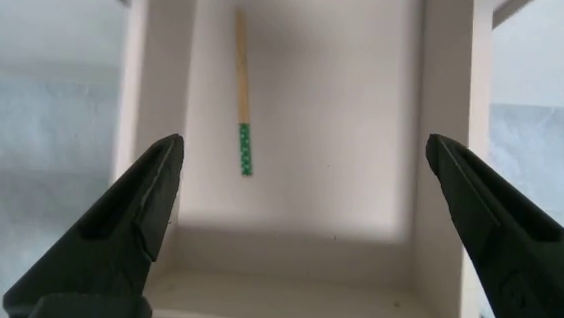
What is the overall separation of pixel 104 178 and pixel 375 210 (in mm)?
713

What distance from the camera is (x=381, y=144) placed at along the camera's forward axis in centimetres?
44.4

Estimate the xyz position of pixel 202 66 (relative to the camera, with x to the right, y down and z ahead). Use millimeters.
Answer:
(-112, -130, 457)

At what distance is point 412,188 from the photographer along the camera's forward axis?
43.4cm

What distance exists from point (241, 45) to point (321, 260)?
0.315 m

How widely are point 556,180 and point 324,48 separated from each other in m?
0.689

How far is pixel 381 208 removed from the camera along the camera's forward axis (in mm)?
439

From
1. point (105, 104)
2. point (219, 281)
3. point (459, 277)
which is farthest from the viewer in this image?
point (105, 104)

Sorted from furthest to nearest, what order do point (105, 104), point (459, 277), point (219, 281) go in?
point (105, 104) > point (219, 281) > point (459, 277)

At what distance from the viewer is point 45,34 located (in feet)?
1.409

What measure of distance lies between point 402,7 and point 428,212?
0.870ft

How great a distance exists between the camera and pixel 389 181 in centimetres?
44.0

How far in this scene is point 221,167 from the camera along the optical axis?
0.457 metres

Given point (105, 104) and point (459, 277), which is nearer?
point (459, 277)

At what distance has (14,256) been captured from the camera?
0.861m

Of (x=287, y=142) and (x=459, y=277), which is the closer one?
(x=459, y=277)

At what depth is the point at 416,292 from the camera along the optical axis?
0.418 metres

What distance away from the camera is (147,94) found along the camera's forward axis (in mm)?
364

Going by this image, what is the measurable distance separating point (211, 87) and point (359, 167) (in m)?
0.233

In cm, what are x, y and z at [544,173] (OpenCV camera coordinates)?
(61.3, 3.3, 75.7)

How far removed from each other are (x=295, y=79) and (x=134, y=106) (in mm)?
212

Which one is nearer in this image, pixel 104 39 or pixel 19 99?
pixel 104 39

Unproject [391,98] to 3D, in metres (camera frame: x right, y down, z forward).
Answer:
(0.148, -0.082, 0.442)
